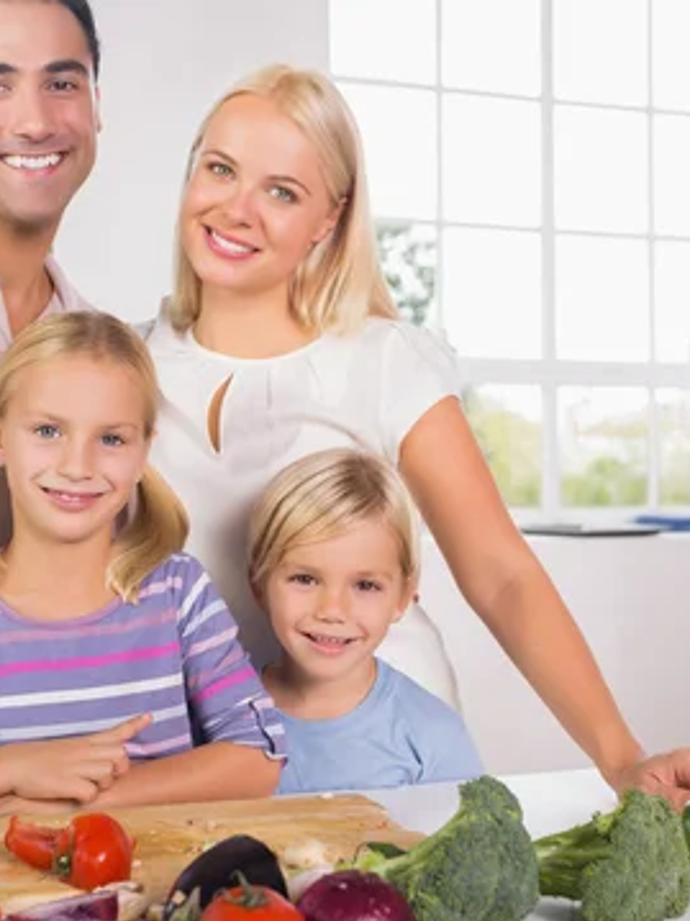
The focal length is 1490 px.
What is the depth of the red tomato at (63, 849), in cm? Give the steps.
Opposite edges: (8, 850), (133, 842)
Real size ≈ 10.0 cm
Size in the image = √((133 - 8)² + (850 - 842)²) = 125 px
Depth = focal length × real size / size in the image = 1490 × 10.0 / 125 = 119.2 cm
